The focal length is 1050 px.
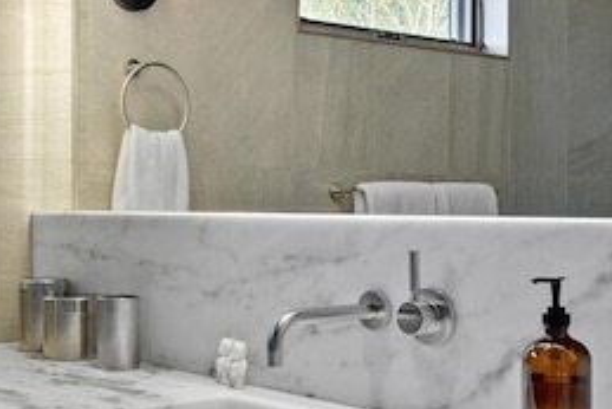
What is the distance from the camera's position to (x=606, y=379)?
1.20 metres

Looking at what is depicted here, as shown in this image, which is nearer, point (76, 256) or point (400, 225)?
point (400, 225)

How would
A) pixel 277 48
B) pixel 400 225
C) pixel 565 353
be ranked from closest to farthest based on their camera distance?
pixel 565 353 → pixel 400 225 → pixel 277 48

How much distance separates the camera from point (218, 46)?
182cm

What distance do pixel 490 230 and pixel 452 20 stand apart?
0.27 meters

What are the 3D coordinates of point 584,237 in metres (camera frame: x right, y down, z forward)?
(0.31, 0.04, 1.21)

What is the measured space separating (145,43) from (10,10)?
330mm

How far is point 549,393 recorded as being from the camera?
1.12 metres

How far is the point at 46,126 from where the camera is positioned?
6.95 ft

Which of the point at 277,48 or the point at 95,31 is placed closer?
the point at 277,48

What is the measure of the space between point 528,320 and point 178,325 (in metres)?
0.71

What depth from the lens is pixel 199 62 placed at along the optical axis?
187 cm

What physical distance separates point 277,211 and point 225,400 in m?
0.31

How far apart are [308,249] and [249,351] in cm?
21

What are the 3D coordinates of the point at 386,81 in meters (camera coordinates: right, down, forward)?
(0.11, -0.17, 1.45)

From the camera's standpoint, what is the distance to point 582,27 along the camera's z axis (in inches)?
46.0

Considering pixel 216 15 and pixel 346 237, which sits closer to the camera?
pixel 346 237

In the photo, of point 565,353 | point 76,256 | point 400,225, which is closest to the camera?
point 565,353

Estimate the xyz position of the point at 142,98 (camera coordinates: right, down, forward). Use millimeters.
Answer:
(-313, -204, 1983)

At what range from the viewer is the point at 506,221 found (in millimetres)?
1290

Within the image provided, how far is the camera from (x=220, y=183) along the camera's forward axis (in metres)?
1.80

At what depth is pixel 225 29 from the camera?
1.80m

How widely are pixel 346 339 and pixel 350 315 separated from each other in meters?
0.08
